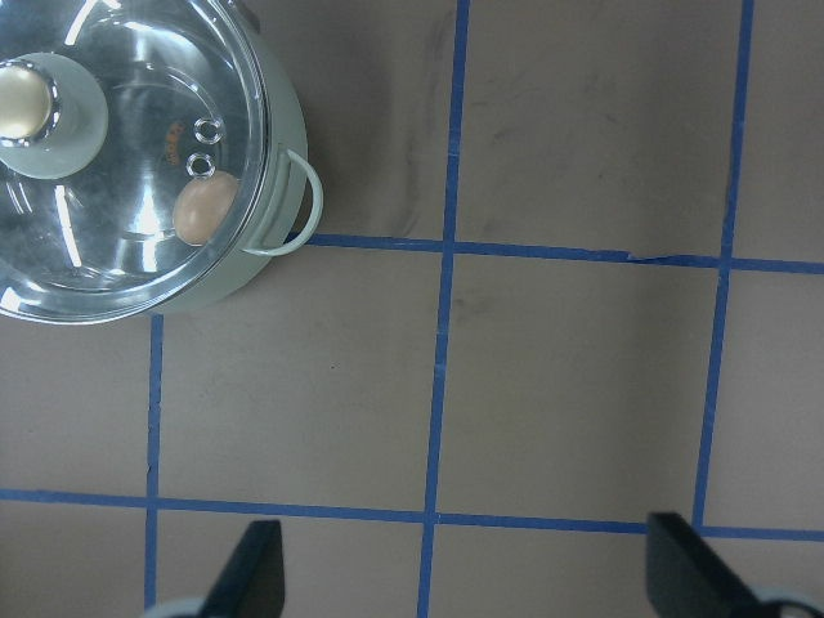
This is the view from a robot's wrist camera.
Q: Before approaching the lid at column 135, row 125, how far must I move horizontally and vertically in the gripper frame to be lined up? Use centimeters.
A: 21.5 centimeters to the left, 16.5 centimeters up
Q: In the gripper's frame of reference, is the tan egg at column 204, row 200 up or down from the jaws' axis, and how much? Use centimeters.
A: 11.1 centimeters up
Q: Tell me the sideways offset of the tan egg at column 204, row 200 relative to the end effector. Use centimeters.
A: 16.2 centimeters to the left
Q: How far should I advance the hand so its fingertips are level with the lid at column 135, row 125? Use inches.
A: 11.3 inches
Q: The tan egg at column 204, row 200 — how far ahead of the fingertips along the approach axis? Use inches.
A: 10.7 inches
